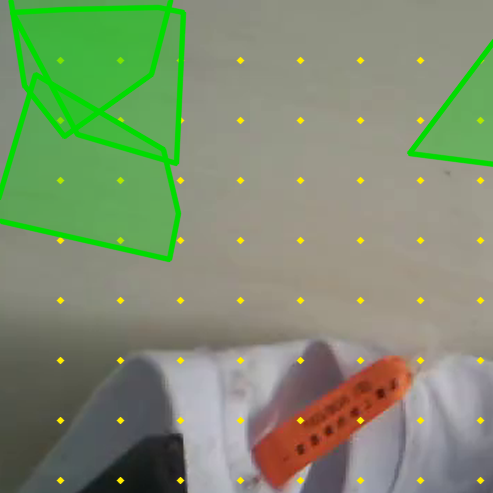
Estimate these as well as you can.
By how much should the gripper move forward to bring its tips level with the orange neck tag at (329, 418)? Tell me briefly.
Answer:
It's 74mm.
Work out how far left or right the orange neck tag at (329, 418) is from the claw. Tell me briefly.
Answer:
Estimate: 7mm to the left.
